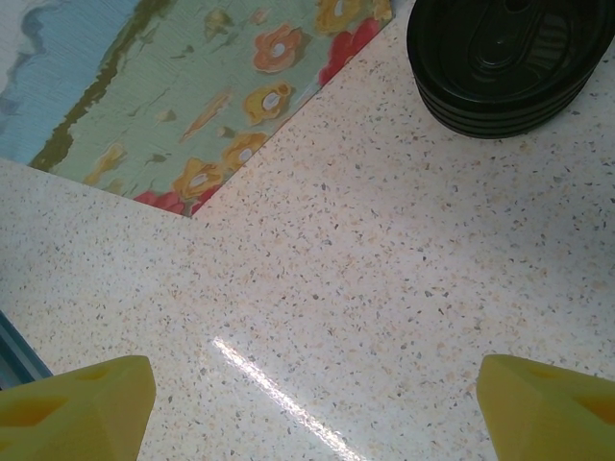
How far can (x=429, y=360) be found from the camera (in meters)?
0.215

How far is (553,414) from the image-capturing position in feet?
0.216

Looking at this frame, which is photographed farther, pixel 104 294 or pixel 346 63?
pixel 104 294

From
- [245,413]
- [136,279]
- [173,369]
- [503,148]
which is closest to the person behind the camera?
[503,148]

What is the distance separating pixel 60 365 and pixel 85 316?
0.049 meters

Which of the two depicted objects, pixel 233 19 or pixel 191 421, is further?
pixel 191 421

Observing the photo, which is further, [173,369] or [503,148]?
[173,369]

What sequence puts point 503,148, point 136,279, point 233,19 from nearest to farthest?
point 233,19, point 503,148, point 136,279

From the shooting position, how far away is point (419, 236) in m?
0.229

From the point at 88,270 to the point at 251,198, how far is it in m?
0.170

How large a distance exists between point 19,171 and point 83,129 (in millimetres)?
283

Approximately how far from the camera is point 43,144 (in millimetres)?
177

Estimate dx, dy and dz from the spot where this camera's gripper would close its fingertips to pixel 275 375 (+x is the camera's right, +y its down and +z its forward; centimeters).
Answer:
(-2.4, 5.9, 15.6)

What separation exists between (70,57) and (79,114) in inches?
1.15

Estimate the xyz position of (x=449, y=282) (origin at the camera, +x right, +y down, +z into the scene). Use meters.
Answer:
(0.082, 0.028, 0.218)

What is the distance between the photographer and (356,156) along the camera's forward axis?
252 mm

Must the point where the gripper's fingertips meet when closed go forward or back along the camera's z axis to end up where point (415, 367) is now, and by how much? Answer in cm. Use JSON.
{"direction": "forward", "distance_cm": 12.4}

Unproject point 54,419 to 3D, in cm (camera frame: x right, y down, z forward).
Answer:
(-4.2, 3.1, 6.2)

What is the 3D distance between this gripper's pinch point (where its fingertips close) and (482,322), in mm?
150

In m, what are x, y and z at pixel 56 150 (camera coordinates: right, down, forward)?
(-0.124, -0.041, 0.183)

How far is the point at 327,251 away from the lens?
0.818 ft

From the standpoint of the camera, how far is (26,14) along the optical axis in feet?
0.445

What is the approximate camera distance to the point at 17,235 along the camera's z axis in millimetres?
374

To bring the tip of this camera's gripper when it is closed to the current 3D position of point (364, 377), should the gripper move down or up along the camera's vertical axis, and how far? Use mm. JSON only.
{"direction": "down", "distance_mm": 52}

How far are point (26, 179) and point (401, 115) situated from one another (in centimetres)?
37.9

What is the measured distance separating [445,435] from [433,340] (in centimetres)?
5.1

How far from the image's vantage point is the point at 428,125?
0.779 feet
